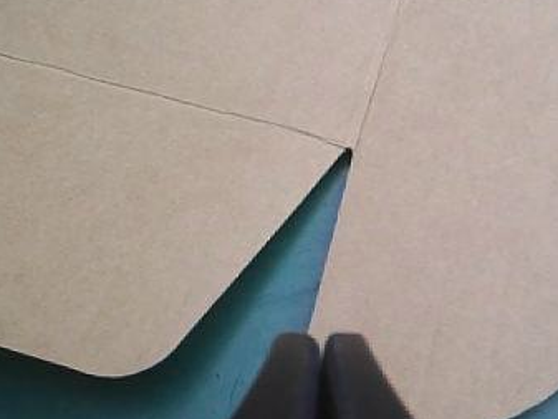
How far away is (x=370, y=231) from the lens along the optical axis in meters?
0.236

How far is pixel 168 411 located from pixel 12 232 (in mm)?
69

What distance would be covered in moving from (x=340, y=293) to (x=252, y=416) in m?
0.137

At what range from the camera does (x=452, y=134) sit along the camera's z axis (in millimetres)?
247

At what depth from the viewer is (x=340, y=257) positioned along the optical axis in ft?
0.765

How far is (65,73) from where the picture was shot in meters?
0.258

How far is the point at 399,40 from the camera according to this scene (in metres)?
0.261

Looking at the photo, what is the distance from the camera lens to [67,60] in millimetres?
260

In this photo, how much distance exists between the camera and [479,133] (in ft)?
0.809

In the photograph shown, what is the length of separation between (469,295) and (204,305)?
0.073 meters

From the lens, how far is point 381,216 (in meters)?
0.238

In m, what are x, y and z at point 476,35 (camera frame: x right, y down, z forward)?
(0.064, -0.056, 0.261)

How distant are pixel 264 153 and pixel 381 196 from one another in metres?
0.037

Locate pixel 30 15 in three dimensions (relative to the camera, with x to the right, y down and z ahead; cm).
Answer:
(-8.0, -6.3, 26.8)

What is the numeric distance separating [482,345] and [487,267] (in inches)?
0.89

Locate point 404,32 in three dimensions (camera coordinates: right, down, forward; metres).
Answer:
(0.041, -0.058, 0.262)

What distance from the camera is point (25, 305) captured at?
226 mm

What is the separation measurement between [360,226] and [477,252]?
34 millimetres
